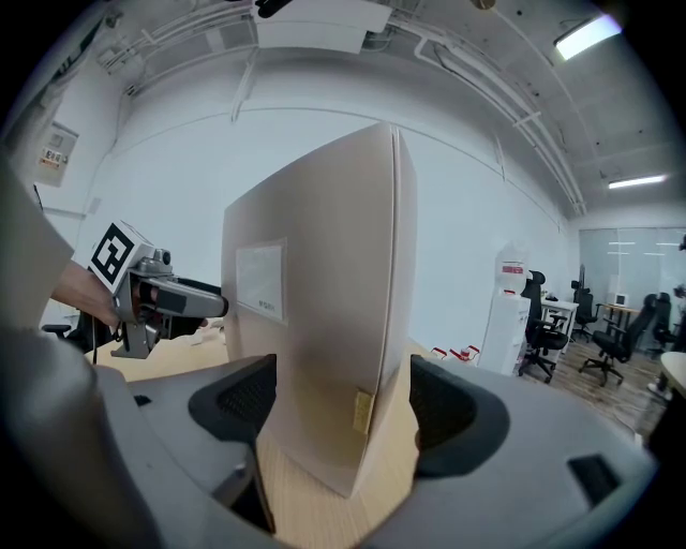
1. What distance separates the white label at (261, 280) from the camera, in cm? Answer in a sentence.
The distance from the camera to the white label at (261, 280) is 10.3 centimetres.
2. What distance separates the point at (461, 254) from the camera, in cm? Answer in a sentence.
The distance from the camera to the point at (461, 254) is 107.9 centimetres.
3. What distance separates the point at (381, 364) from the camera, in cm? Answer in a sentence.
The distance from the camera to the point at (381, 364) is 6.0 centimetres.
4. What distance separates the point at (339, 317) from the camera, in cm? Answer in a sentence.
The distance from the camera to the point at (339, 317) is 7.1 centimetres.
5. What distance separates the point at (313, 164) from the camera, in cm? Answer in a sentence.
The distance from the camera to the point at (313, 164) is 7.6 centimetres.
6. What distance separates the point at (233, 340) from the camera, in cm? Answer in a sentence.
The distance from the camera to the point at (233, 340) is 13.3 centimetres.
